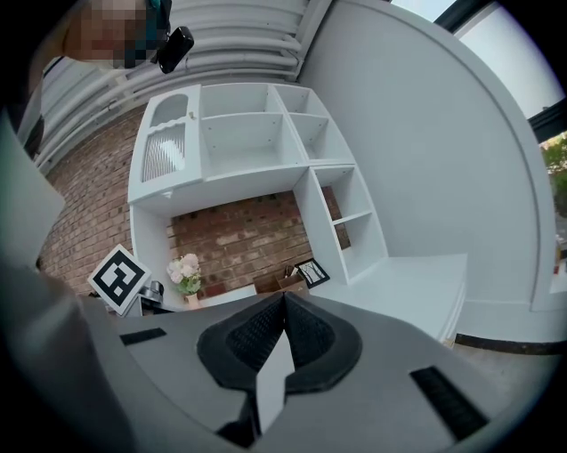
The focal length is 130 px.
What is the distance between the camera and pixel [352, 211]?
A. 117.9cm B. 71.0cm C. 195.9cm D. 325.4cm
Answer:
B
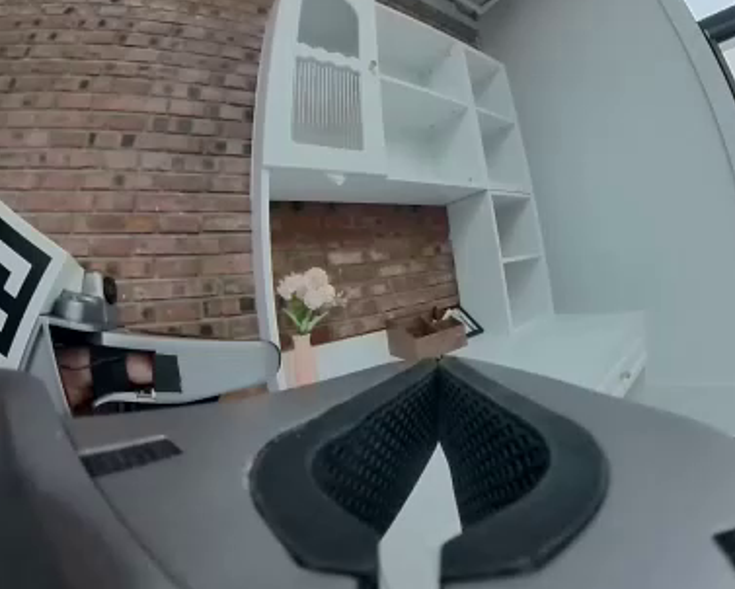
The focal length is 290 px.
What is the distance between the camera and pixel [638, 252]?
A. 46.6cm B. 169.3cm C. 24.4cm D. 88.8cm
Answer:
D
